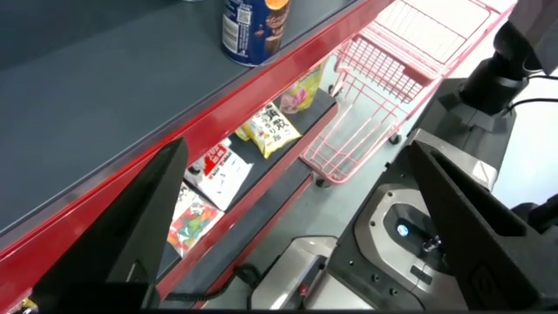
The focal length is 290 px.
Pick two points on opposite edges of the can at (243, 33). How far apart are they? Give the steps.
True span: about 6.2 cm
Opposite edges: (222, 33), (282, 33)
Apparent span = 282 - 222 = 60 px
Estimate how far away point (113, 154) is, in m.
0.228
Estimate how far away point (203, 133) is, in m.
0.275
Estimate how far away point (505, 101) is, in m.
0.487
